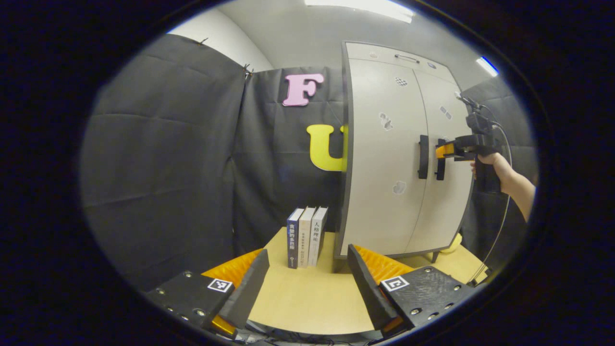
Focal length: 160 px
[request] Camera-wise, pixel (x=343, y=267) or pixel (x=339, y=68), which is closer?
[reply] Pixel (x=343, y=267).
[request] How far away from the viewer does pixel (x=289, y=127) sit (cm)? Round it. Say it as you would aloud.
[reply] One hundred five centimetres.
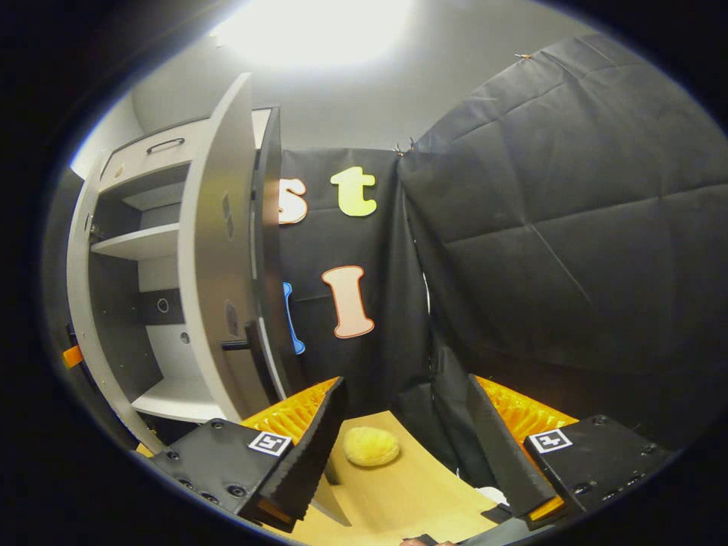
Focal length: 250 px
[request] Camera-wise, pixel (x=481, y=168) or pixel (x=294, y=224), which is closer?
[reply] Pixel (x=481, y=168).
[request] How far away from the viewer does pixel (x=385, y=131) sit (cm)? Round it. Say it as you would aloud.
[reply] One hundred eight centimetres.
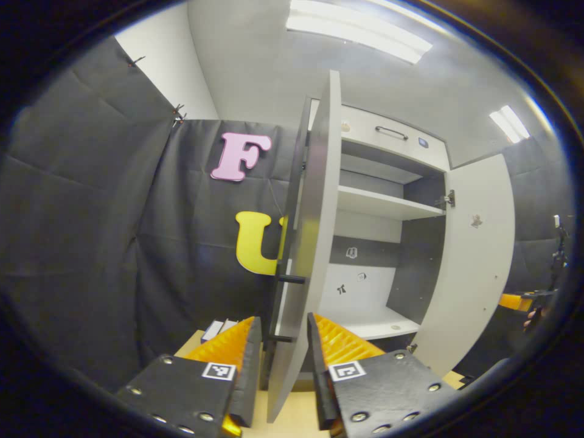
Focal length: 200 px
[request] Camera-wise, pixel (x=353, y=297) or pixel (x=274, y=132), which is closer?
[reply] Pixel (x=353, y=297).
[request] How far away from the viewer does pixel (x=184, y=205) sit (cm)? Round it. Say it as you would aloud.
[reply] Eighty-nine centimetres.
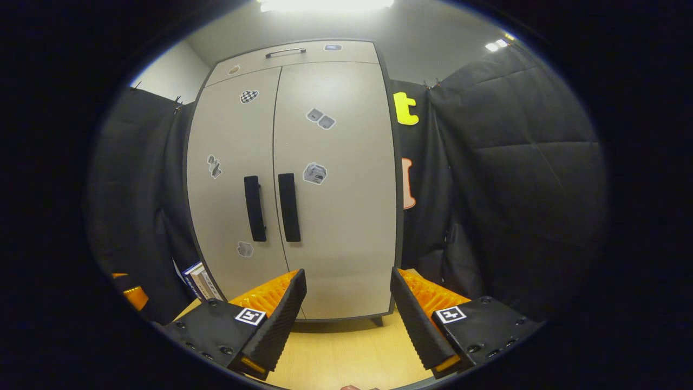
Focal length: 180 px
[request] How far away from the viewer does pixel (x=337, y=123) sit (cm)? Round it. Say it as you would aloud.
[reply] Thirty-two centimetres.
